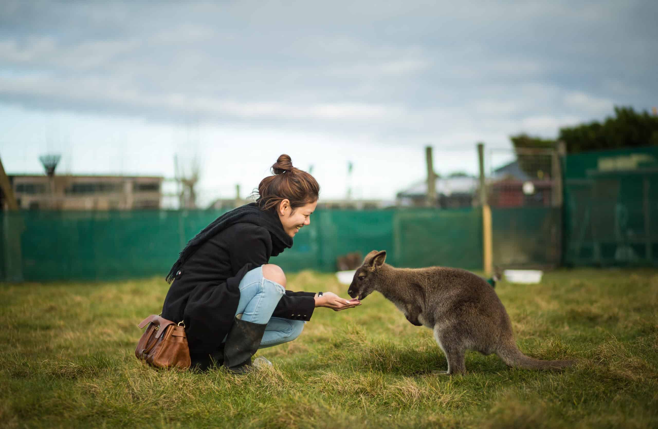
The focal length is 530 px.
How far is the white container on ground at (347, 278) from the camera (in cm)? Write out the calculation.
Opposite edges: (335, 274), (354, 274)
Physical size ≈ 31.0 cm
Apparent size = 354 - 335 = 19 px
Depth = focal length * physical size / apparent size = 530 * 31.0 / 19 = 864.7 cm
